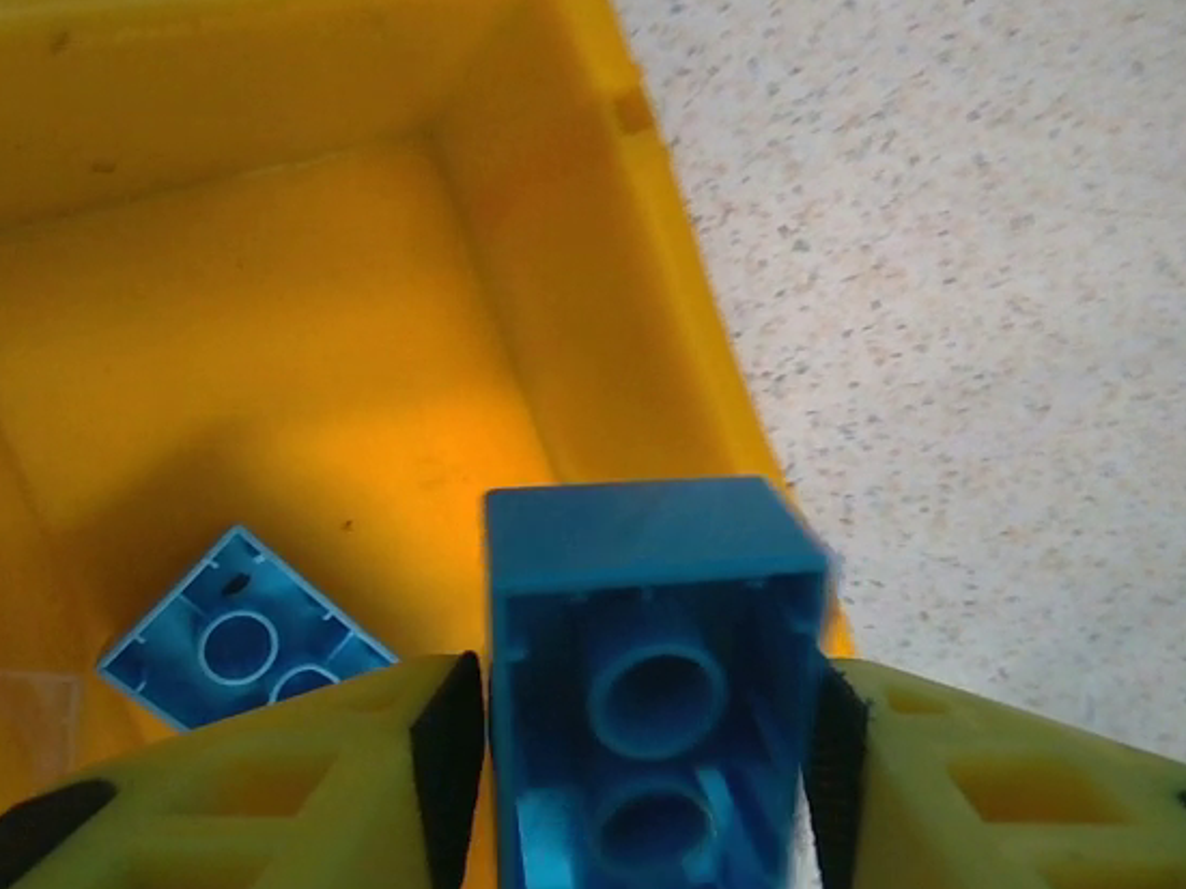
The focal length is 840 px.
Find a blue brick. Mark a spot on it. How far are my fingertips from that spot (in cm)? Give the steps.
Where the fingertips would meet: at (641, 698), depth ≈ 9.3 cm
Blue brick: at (657, 605), depth ≈ 8.0 cm
Forward = object depth − fingertip depth = 8.0 − 9.3 = -1.3 cm
Right of the fingertips ≈ 0.1 cm
Down from the fingertips ≈ -1.4 cm
Distance = √(forward² + right² + down²) = √((-1.3)² + 0.1² + (-1.4)²) = 1.9 cm
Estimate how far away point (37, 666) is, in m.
0.118
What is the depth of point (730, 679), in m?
0.086
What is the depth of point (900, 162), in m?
0.264
